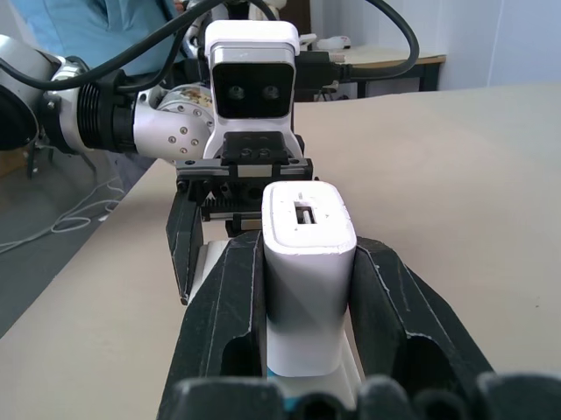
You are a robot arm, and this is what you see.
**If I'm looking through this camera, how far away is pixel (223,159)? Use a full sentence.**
In this image, the depth of pixel (223,159) is roughly 7.3 inches.

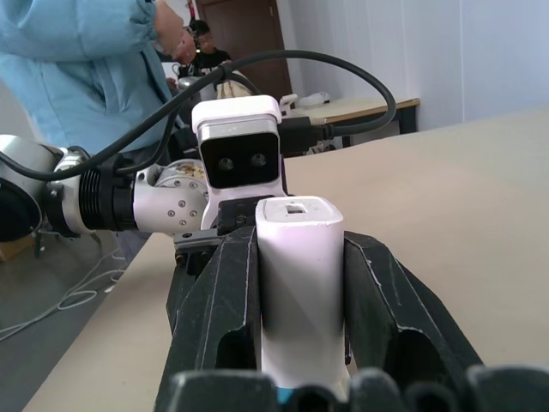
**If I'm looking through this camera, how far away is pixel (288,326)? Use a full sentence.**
In this image, the depth of pixel (288,326) is roughly 3.4 inches.

